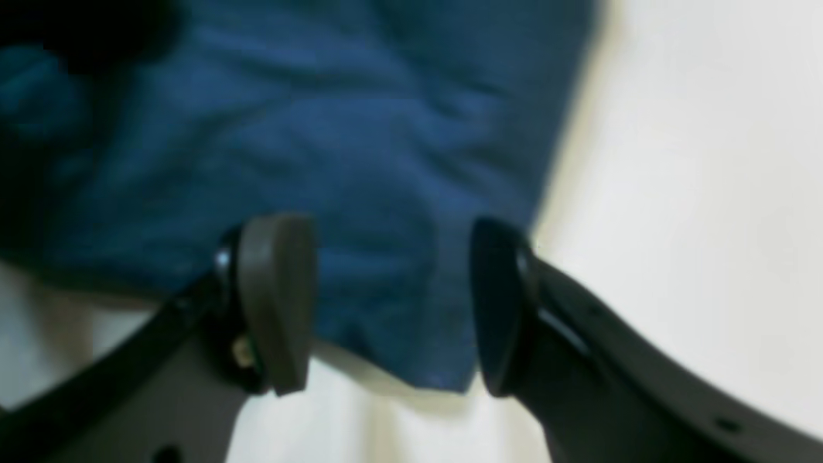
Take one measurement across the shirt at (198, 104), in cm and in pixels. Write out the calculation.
Actual span ≈ 24.2 cm
Edges: (3, 49), (537, 202)
Apparent span = √((537 - 3)² + (202 - 49)²) = 555 px
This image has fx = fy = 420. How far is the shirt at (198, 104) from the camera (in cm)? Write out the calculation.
Depth = focal length × actual span / apparent span = 420 × 24.2 / 555 = 18.3 cm
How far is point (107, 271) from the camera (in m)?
0.18
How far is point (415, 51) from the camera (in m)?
0.18
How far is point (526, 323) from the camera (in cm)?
8.1
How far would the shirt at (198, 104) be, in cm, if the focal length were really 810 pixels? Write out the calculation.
Depth = focal length × actual span / apparent span = 810 × 24.2 / 555 = 35.3 cm
